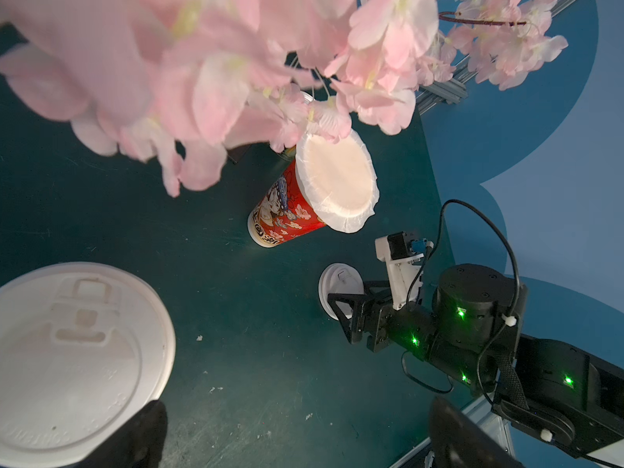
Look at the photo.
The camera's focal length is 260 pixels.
Query: From this vantage point, how far off is the spot at (379, 438)?
Result: Looks like 41.6 cm.
Query: What's the z-distance of the spot at (576, 91) from the camera?
Result: The camera is 53.0 cm from the spot at (576, 91).
Query: In this picture, how far from the camera is the spot at (162, 435)?
Result: 8.3 cm from the camera.
Query: what's the real distance the spot at (162, 435) to the spot at (173, 224)
Result: Roughly 26.9 cm.
